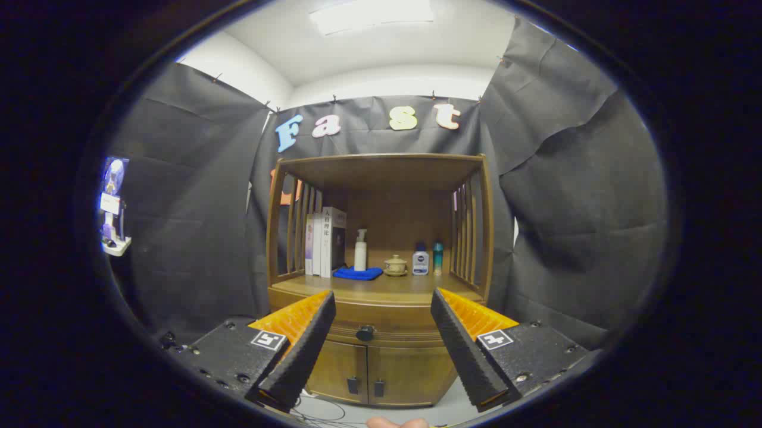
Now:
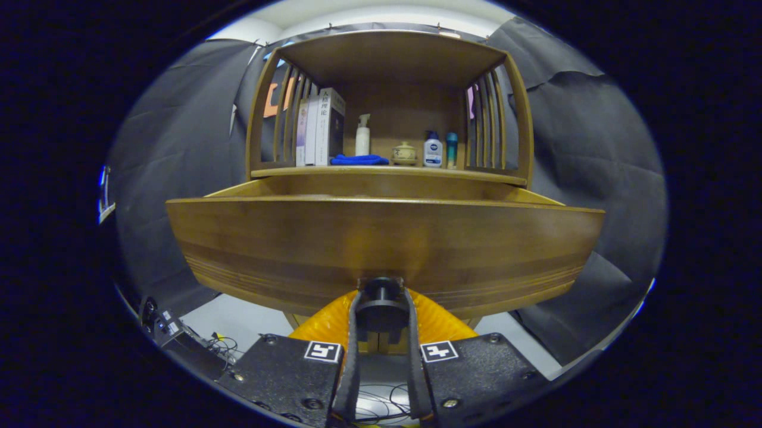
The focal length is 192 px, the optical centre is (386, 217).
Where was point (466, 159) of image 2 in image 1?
[450, 265]
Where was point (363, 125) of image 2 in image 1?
[361, 239]
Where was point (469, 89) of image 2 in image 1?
[454, 193]
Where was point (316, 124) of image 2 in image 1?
[320, 241]
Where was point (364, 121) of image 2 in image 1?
[362, 235]
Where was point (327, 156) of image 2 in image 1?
[330, 269]
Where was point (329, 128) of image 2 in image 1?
[331, 246]
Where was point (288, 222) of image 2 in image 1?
hidden
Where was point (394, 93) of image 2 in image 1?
[388, 204]
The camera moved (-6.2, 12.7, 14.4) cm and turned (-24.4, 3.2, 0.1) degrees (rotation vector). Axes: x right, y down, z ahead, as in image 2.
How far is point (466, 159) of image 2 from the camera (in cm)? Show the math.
Same point in image 1: (450, 265)
Lens distortion: too large to triangulate
Estimated depth ≈ 57.6 cm
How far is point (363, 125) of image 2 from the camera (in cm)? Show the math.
Same point in image 1: (361, 239)
Lens distortion: too large to triangulate
Estimated depth ≈ 54.1 cm
